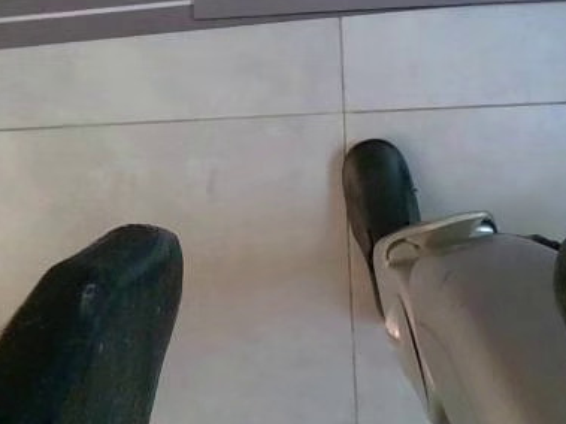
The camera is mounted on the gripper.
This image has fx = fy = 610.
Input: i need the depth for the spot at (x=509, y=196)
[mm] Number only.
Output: 611
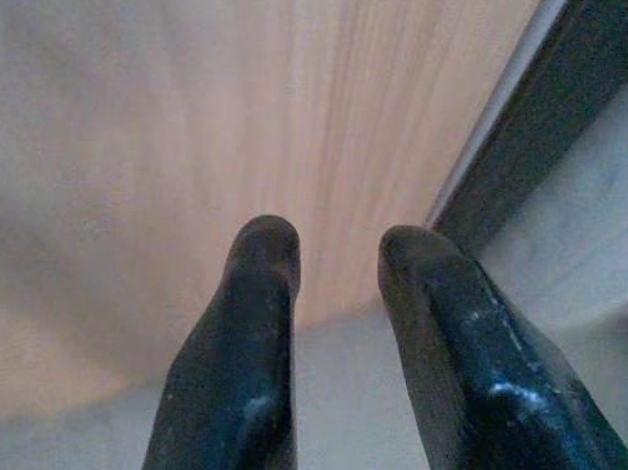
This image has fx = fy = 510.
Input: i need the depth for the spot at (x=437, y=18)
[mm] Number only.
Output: 253
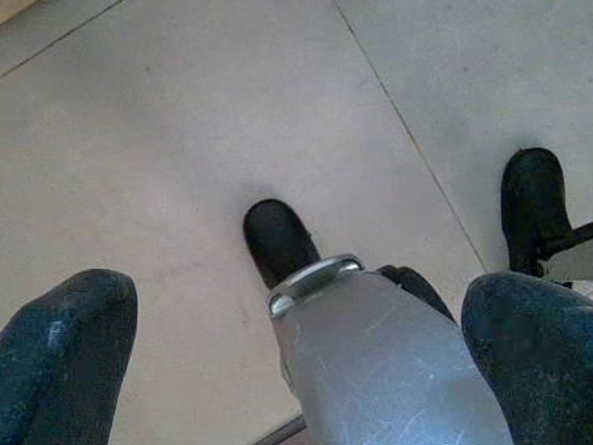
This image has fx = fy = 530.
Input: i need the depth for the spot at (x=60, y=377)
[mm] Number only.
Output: 63
